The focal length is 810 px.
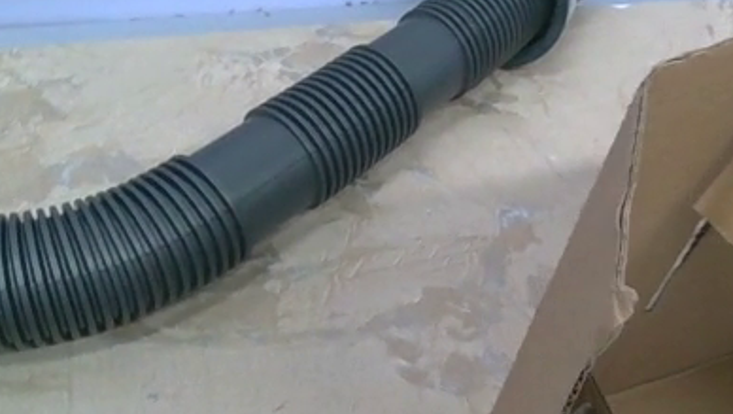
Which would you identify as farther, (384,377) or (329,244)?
(329,244)

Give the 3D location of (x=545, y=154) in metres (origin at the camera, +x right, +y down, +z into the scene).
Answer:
(0.089, -0.026, 0.398)

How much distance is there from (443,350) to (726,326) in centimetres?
11.5

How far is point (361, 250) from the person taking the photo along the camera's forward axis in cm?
34.5

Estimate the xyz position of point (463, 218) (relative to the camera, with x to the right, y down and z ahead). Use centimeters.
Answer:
(4.5, 0.6, 36.4)

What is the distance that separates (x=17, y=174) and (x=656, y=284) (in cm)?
25.9

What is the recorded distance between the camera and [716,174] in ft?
0.621

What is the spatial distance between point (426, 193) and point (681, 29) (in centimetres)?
22.6

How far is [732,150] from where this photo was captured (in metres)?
0.185

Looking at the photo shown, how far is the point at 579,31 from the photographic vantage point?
46.9 centimetres

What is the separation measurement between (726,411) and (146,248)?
9.23 inches

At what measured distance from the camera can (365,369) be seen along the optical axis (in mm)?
308

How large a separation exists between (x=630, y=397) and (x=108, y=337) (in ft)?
0.660

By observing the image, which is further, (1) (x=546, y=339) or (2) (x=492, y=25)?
(2) (x=492, y=25)

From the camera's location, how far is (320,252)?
13.47 inches

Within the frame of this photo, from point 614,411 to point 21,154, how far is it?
10.38 inches

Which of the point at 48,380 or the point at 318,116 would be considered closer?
the point at 48,380

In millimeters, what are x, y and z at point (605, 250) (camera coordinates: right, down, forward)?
(50, 9, 164)

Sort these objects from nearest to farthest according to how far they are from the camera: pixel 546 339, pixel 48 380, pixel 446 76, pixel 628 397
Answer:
pixel 546 339
pixel 48 380
pixel 628 397
pixel 446 76

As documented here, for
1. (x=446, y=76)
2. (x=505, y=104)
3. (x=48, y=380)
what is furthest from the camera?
(x=505, y=104)

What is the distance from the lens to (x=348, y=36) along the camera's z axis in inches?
17.22

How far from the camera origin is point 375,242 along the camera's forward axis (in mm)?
348

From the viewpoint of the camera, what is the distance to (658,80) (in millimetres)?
158
